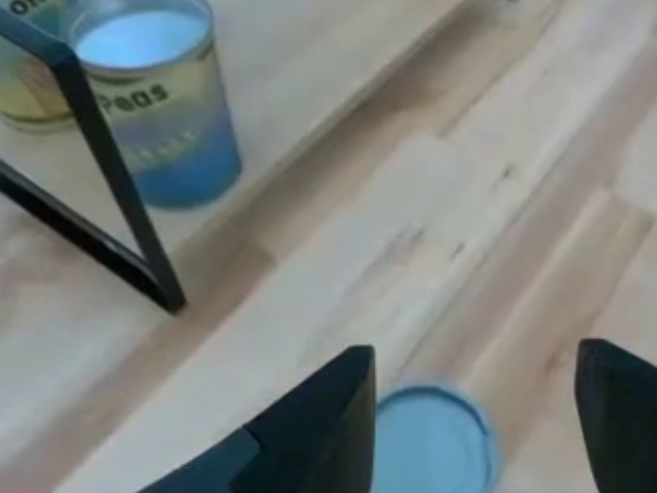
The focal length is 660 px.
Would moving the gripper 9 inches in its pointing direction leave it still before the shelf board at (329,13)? Yes.
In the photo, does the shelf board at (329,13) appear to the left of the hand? Yes.
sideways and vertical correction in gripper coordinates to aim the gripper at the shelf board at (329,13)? Left by 2.9 inches / up by 2.3 inches.
